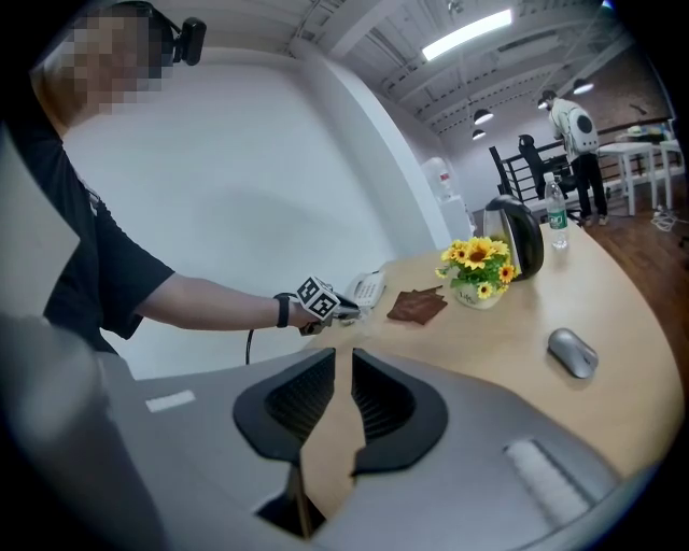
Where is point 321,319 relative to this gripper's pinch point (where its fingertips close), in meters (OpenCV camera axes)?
(-0.051, 0.059, 0.270)

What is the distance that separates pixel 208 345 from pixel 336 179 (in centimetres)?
103.6

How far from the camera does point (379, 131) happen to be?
2.925 ft

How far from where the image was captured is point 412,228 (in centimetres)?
110.7

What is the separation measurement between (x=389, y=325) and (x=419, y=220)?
86.4 cm

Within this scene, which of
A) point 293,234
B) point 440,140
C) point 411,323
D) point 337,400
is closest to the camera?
point 337,400

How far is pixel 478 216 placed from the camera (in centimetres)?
325.5

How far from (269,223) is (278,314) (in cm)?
44.9

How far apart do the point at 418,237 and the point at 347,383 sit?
1064 millimetres

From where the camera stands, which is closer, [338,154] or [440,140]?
[338,154]

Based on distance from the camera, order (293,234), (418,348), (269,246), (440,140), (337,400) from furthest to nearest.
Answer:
(440,140)
(293,234)
(269,246)
(418,348)
(337,400)

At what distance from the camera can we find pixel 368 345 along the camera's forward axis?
1.502 ft

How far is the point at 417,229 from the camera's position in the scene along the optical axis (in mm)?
1095

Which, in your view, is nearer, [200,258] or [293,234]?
[200,258]

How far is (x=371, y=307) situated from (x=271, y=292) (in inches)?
15.80

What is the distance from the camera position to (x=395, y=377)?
67 millimetres

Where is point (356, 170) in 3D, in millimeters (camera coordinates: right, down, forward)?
(81, -725, 1048)

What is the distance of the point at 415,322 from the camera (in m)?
0.444

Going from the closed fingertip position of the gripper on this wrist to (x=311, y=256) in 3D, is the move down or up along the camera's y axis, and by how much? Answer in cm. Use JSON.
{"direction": "up", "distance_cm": 12.5}

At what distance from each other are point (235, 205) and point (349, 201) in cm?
63.1

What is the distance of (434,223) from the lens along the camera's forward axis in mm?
1150

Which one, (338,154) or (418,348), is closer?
(418,348)

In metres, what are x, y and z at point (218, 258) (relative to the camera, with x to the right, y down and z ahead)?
(-0.459, -0.048, 0.497)

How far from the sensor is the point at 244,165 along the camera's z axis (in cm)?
58.1

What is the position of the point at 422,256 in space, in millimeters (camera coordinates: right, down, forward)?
(407, -82, 811)

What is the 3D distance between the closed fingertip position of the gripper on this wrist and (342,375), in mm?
367

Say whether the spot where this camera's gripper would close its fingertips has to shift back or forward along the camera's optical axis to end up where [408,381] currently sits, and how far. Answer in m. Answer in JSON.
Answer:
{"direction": "back", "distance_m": 0.044}
